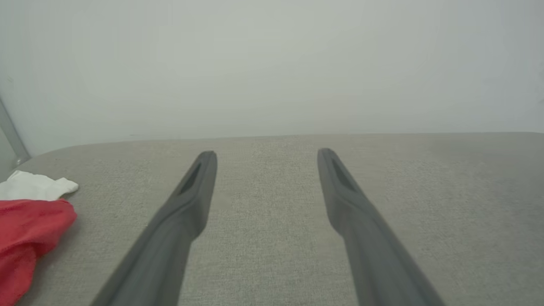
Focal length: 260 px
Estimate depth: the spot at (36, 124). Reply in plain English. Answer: The range from the camera to the spot at (36, 124) is 600 mm.
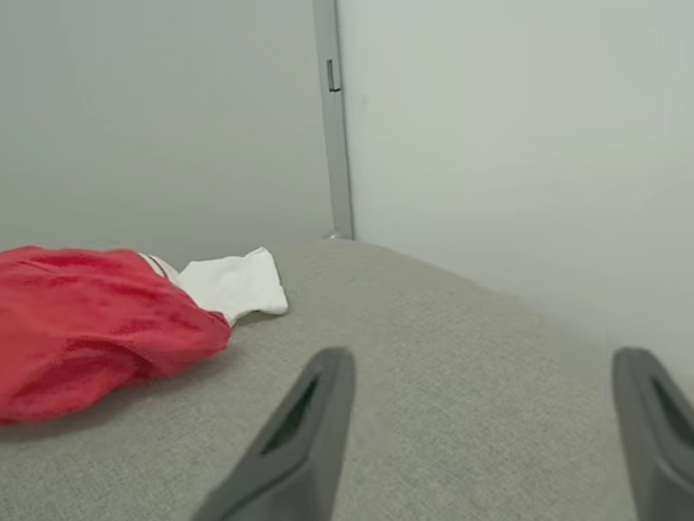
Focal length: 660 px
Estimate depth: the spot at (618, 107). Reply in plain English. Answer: The range from the camera to the spot at (618, 107) is 556 mm.
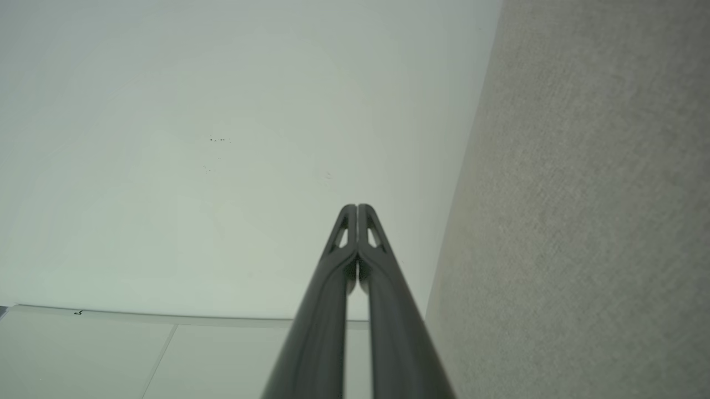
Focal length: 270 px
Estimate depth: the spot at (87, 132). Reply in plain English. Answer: The range from the camera to the spot at (87, 132) is 621 mm.
